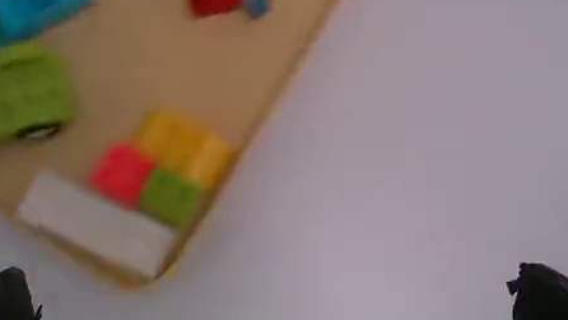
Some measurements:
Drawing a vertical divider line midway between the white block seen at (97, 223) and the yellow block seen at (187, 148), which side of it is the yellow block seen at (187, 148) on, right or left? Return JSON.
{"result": "right"}
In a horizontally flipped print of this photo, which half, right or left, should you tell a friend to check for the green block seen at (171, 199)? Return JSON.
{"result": "right"}
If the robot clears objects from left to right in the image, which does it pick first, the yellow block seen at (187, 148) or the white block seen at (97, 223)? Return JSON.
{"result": "the white block"}
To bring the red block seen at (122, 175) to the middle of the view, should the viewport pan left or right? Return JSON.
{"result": "left"}
